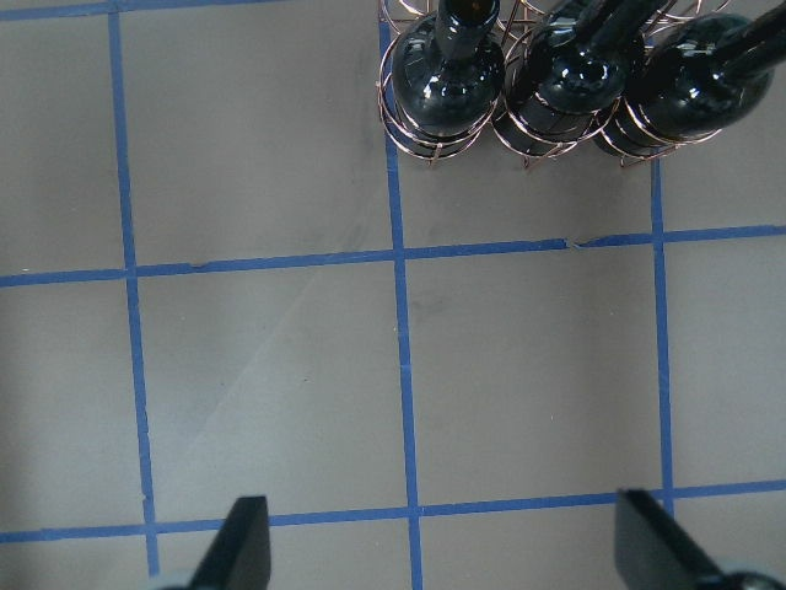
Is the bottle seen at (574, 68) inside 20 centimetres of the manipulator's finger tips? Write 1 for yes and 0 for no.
0

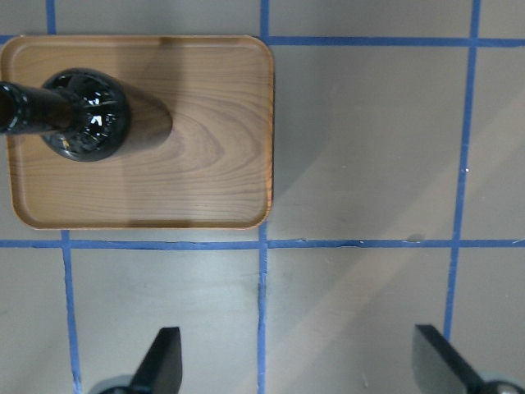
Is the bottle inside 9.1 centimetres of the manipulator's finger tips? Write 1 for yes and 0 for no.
0

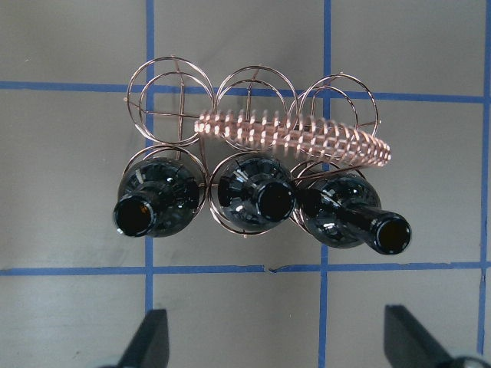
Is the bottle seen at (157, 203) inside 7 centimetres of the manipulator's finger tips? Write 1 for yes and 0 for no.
0

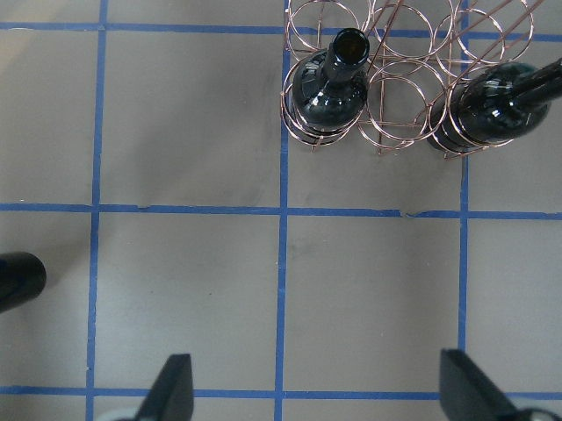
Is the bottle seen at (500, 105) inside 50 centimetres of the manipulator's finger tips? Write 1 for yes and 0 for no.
1

